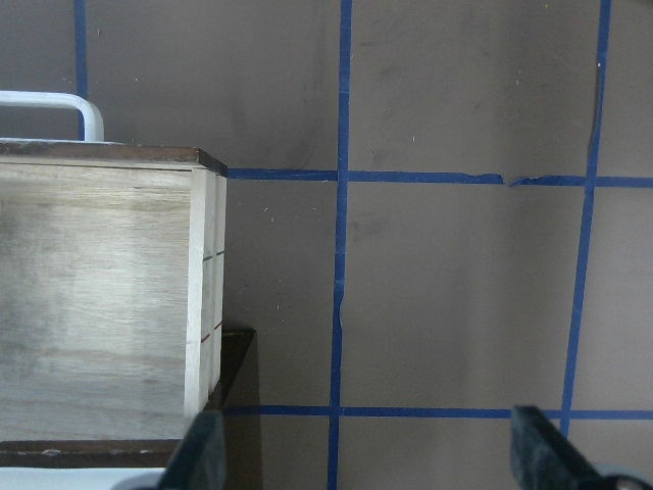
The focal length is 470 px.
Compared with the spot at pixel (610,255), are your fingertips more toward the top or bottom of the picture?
bottom
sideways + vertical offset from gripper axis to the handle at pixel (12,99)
21.4 cm to the left, 13.6 cm up
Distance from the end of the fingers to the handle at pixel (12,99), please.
roughly 29.6 cm
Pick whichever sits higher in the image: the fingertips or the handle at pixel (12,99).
the handle at pixel (12,99)
